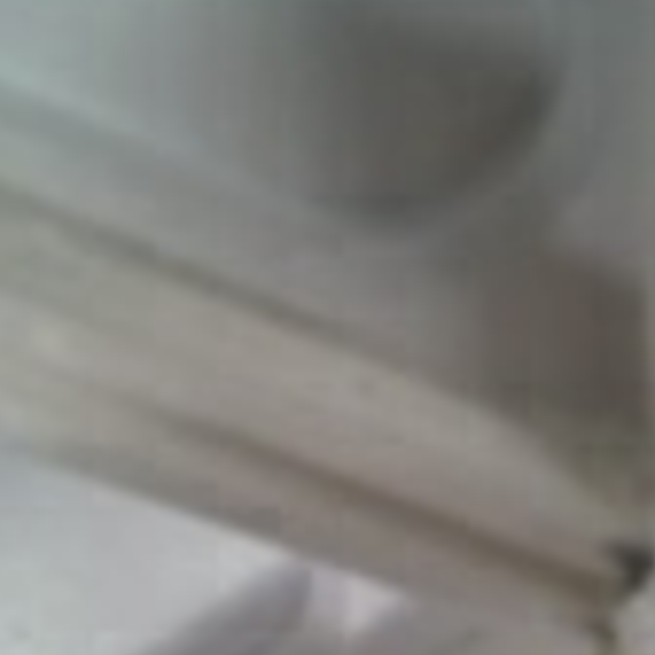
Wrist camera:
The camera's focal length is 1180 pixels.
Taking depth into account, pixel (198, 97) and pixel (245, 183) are 0.6cm apart.
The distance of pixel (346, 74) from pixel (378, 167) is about 0.6cm.
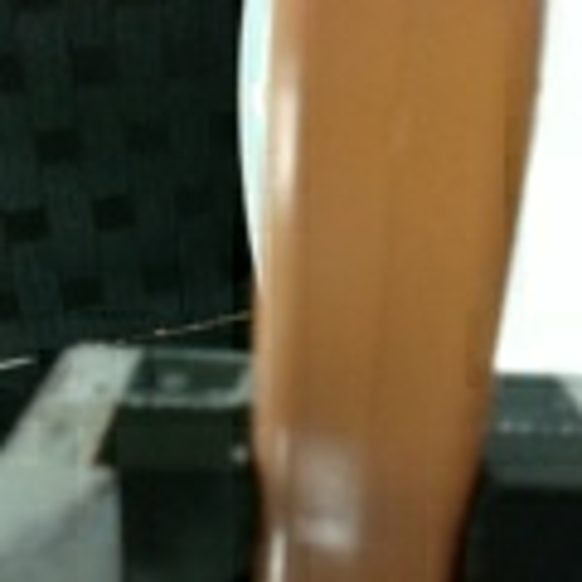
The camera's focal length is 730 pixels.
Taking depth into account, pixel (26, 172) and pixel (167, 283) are 15.7cm apart.
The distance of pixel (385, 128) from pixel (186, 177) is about 64.5cm.
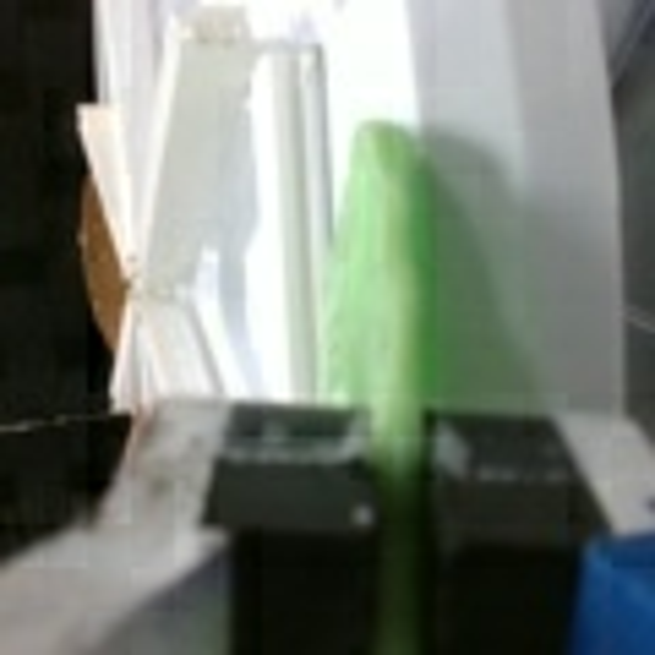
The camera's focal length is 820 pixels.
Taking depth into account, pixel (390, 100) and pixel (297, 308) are 4.8cm apart.
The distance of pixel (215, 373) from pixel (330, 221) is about 5.9cm.
